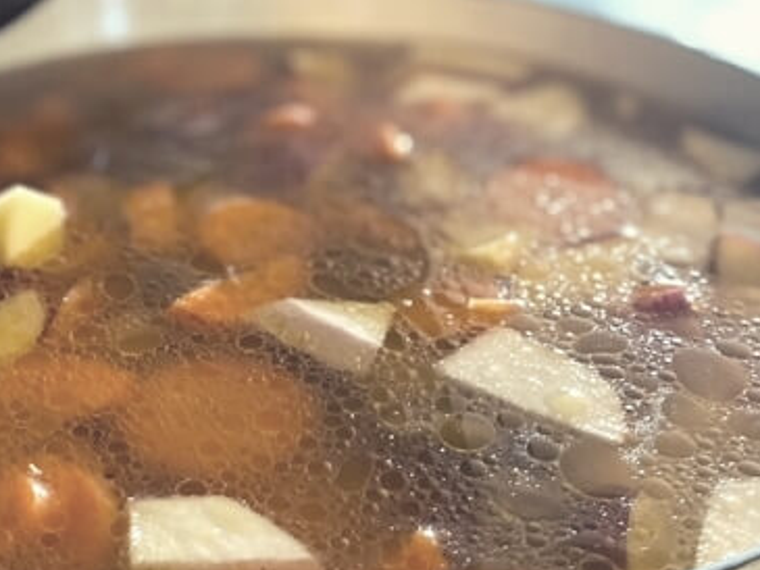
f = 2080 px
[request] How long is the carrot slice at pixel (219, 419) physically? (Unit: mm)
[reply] 40 mm
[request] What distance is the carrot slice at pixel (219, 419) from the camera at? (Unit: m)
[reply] 0.430 m
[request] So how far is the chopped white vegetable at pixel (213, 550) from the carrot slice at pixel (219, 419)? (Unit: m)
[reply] 0.042 m
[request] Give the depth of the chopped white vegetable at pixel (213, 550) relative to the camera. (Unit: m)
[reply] 0.395 m
